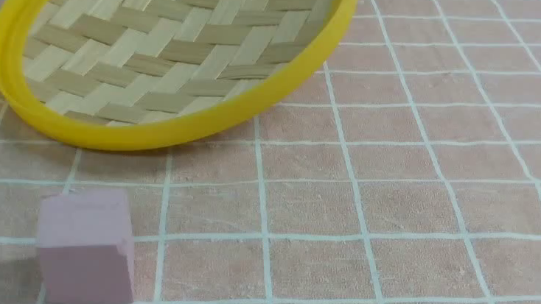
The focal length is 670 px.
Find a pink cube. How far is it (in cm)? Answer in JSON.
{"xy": [83, 236], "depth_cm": 25.6}
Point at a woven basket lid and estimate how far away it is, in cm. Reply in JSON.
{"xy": [158, 37], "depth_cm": 41.0}
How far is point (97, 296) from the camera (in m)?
0.274
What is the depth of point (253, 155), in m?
0.353
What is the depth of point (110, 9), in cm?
43.1
